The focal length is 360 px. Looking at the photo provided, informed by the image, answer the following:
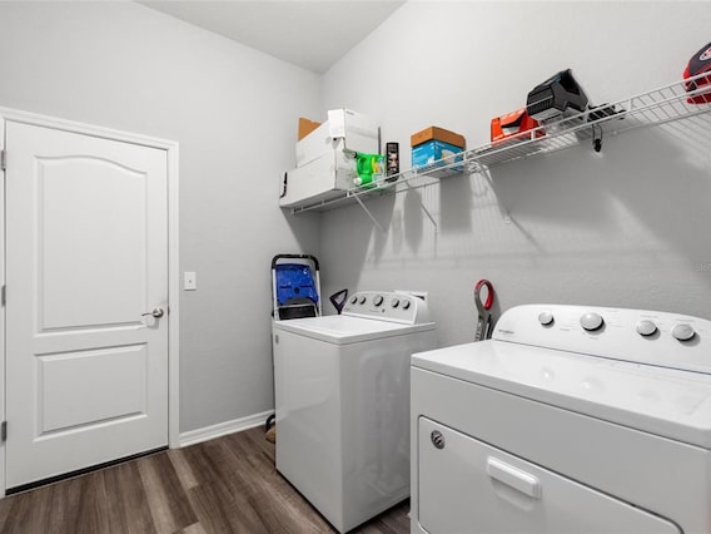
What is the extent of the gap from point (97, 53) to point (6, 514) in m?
2.50

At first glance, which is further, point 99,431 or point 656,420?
point 99,431

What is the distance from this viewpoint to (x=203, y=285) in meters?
2.45

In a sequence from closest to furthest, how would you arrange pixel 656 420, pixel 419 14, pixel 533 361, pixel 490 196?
pixel 656 420 → pixel 533 361 → pixel 490 196 → pixel 419 14

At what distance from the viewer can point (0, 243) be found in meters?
1.79

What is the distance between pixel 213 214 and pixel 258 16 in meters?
1.36

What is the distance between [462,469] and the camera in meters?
1.06

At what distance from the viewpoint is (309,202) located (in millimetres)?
2657

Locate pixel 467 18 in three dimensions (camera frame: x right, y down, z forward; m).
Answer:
(0.58, -1.30, 1.92)

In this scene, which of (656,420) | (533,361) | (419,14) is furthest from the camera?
(419,14)

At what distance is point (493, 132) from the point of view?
158 cm

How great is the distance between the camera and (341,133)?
7.36 ft

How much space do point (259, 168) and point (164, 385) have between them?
166 centimetres

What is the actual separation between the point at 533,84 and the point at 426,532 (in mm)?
1823

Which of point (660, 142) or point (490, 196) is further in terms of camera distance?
point (490, 196)

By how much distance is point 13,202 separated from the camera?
183 cm

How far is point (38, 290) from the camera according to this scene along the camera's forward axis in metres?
1.90

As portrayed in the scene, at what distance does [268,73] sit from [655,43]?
7.85 feet

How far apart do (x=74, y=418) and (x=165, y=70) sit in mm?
2214

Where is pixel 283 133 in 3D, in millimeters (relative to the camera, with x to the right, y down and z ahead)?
(-582, -1067, 2864)

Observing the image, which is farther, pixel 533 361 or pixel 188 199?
pixel 188 199

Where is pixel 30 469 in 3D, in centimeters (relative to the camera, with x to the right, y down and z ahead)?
(-174, 108, 185)

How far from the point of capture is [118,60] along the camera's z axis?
85.2 inches
